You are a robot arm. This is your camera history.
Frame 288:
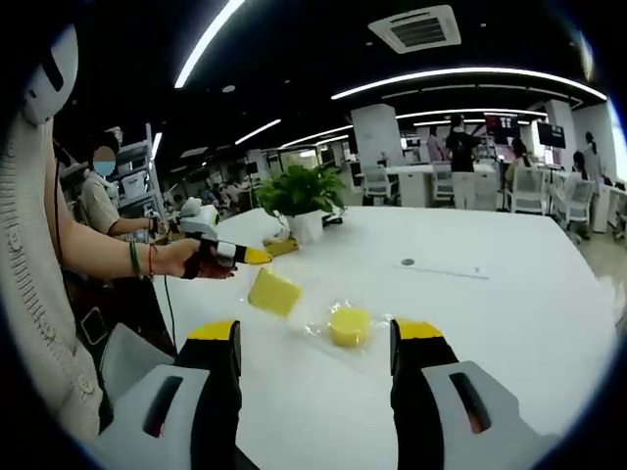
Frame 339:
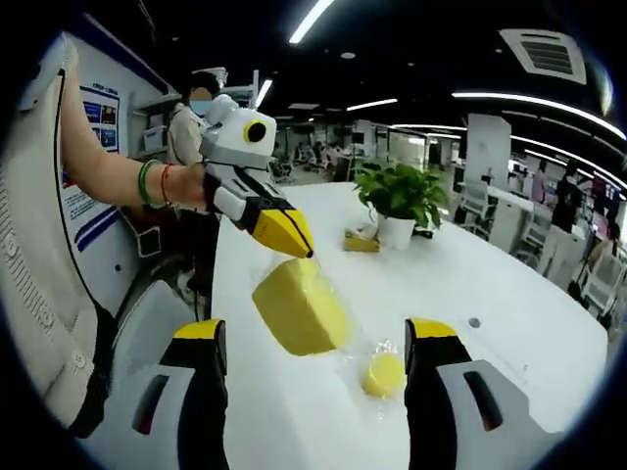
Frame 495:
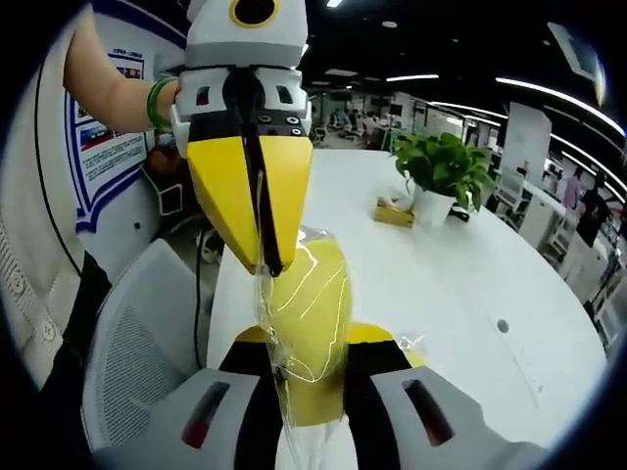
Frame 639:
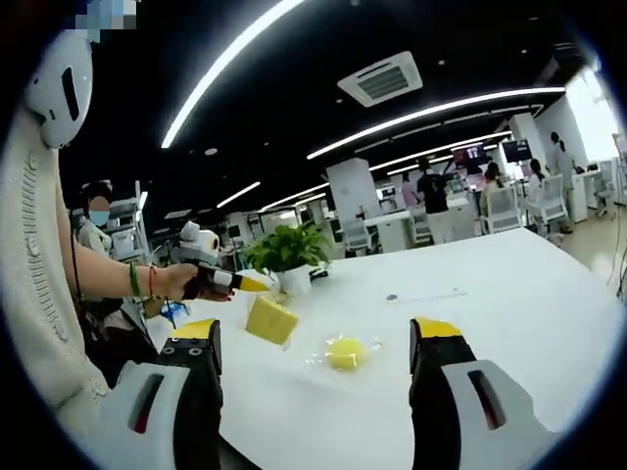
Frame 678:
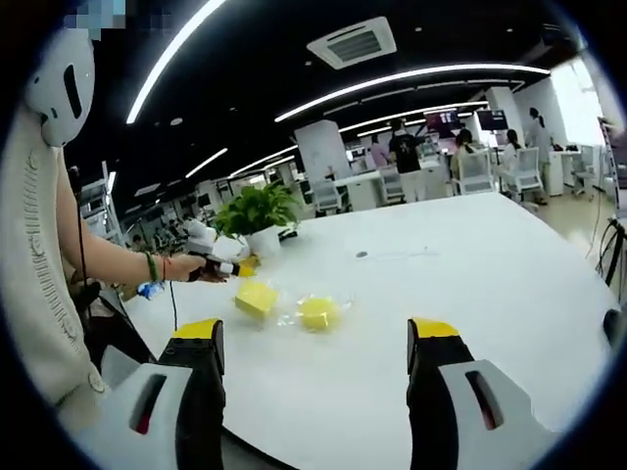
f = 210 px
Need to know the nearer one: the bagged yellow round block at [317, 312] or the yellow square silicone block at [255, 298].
bagged yellow round block
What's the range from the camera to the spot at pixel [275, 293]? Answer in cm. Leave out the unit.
50
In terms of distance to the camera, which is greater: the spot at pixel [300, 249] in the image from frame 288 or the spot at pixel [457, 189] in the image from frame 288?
spot at pixel [457, 189] in the image from frame 288
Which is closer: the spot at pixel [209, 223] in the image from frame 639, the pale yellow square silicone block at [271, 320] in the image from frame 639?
pale yellow square silicone block at [271, 320] in the image from frame 639
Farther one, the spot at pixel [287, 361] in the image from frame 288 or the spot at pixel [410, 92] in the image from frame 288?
spot at pixel [410, 92] in the image from frame 288
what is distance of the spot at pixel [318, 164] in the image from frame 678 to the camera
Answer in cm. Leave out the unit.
546
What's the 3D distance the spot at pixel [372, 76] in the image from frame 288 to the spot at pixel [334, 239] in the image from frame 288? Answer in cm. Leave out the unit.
388
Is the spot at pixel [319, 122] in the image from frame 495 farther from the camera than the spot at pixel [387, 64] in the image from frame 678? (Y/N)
Y
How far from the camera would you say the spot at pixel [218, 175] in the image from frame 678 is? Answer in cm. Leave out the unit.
515
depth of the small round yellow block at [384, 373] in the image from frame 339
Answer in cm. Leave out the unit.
27
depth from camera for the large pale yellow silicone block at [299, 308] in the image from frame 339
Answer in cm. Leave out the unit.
17
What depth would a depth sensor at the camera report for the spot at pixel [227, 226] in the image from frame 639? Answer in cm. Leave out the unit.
543
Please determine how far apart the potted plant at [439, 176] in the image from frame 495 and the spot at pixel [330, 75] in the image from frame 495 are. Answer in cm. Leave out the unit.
569
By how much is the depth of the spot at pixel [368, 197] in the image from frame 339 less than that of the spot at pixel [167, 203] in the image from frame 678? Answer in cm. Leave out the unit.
396
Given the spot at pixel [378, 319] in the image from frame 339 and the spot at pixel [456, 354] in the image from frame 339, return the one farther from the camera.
spot at pixel [378, 319] in the image from frame 339
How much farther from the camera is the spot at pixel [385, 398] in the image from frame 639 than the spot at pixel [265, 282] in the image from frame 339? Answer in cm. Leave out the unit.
6
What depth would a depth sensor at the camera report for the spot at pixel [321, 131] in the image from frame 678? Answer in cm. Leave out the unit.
527
